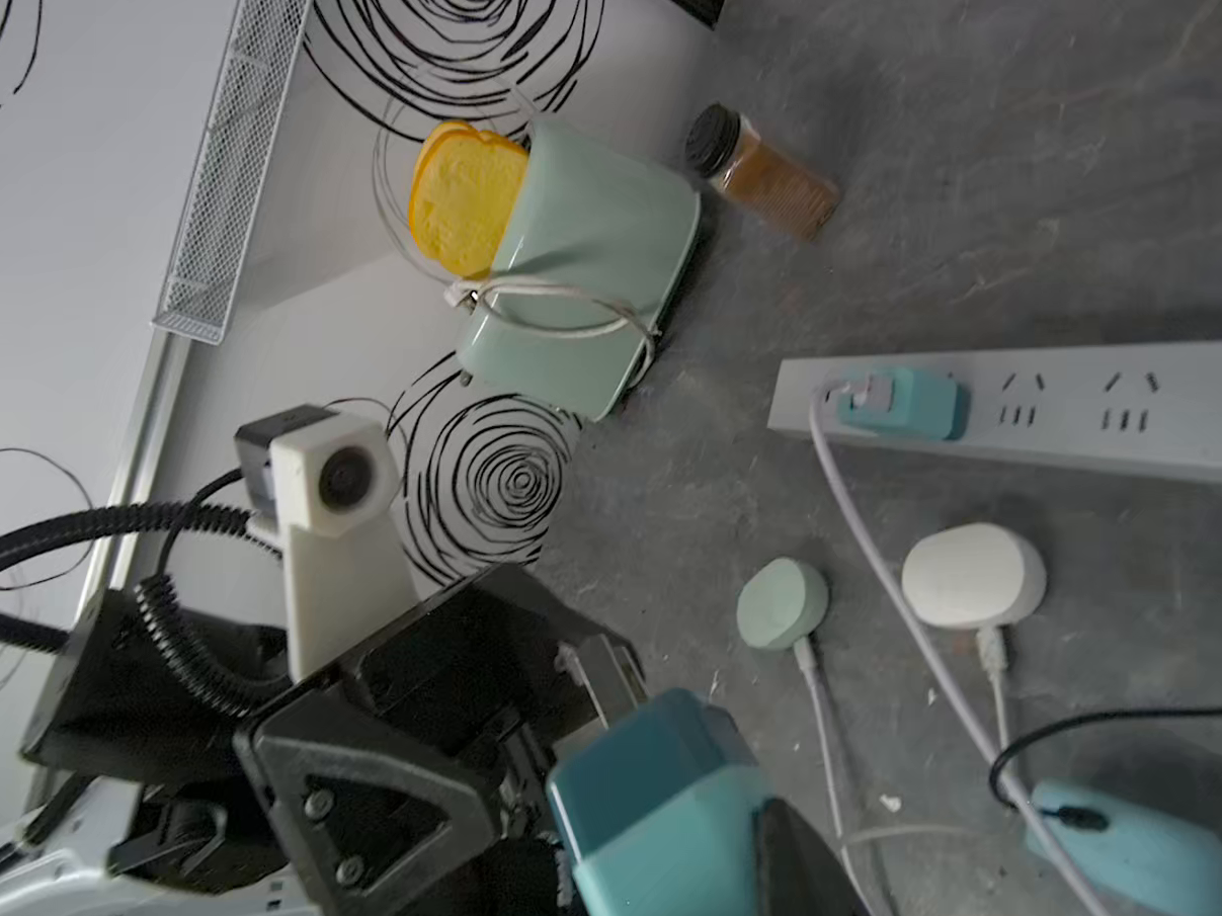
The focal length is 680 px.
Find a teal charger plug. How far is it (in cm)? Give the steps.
Location: (912, 404)
Edges: (840, 395), (968, 409)
Span in the image = √((968 - 840)² + (409 - 395)²) = 129 px
Real span ≈ 6.8 cm
Distance from the camera = focal length · real span / span in the image = 680 · 6.8 / 129 = 35.8 cm
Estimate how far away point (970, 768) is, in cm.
29.1
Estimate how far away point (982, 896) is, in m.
0.267
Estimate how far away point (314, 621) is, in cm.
19.3
